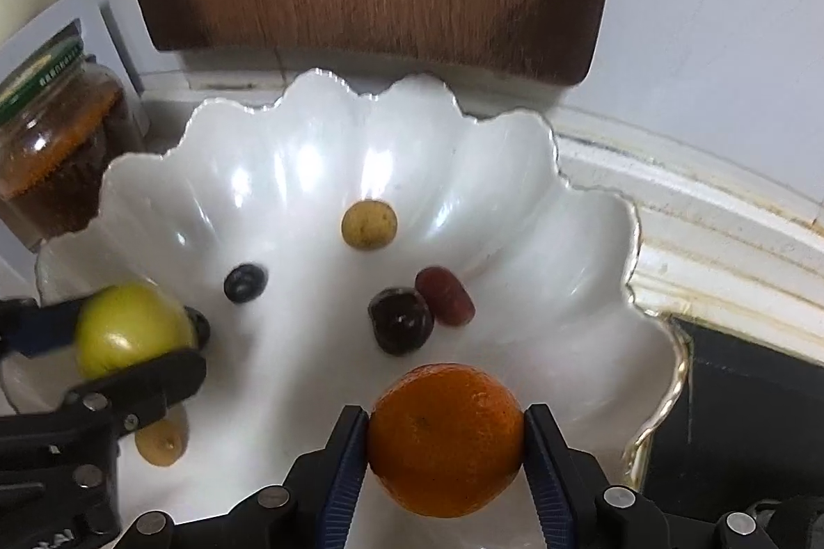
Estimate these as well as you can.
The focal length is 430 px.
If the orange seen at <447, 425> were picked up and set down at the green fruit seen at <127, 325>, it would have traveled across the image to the left.
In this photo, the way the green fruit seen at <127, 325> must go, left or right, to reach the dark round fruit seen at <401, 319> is right.
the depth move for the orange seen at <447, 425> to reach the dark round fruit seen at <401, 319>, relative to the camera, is farther
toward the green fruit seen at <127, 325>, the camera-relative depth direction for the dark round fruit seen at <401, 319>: closer
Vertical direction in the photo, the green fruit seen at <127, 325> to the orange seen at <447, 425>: down.
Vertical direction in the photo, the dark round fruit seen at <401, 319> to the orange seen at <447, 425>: down.
